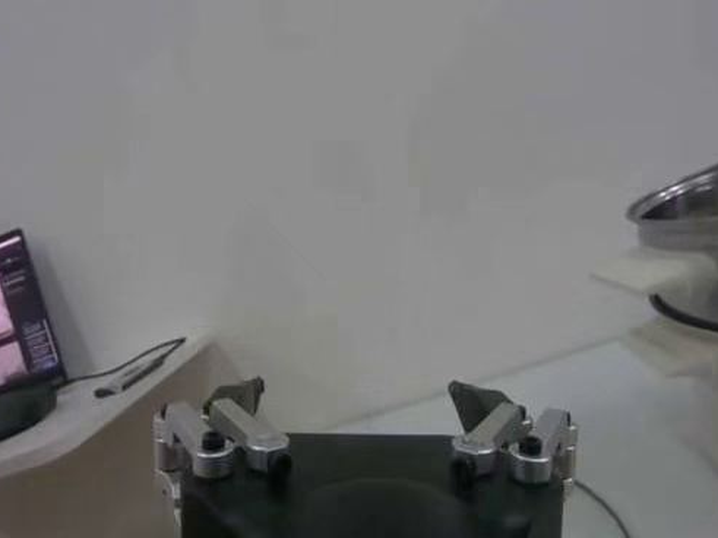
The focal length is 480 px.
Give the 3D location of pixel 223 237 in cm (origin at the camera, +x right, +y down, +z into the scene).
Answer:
(-20.6, -4.7, 71.9)

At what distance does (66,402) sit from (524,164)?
0.668 metres

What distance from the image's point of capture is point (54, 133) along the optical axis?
0.726 meters

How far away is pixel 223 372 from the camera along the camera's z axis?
747 millimetres

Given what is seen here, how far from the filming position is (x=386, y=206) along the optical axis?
68.8 centimetres

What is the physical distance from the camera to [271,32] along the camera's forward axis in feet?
2.195

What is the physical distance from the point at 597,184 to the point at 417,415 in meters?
0.397

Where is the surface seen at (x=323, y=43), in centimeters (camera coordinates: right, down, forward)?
(-4.9, -31.3, 66.4)

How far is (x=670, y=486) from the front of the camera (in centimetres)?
39.8

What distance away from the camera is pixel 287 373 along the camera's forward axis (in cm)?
73.6

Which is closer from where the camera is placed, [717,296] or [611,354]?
[717,296]

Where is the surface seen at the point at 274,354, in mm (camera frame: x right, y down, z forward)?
(-131, 131, 734)

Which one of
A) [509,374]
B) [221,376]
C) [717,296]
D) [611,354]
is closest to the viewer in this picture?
[717,296]

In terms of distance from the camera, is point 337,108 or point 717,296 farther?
point 337,108

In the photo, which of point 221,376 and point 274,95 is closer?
point 274,95

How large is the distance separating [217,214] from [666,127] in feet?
2.059

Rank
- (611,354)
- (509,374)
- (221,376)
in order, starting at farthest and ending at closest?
(221,376) > (509,374) > (611,354)

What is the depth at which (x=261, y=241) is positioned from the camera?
2.340ft

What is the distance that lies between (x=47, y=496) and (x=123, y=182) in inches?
22.37

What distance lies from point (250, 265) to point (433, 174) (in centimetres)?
29.8

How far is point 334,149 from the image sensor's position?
684mm

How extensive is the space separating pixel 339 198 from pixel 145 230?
30.8cm

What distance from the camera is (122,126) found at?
2.338 ft
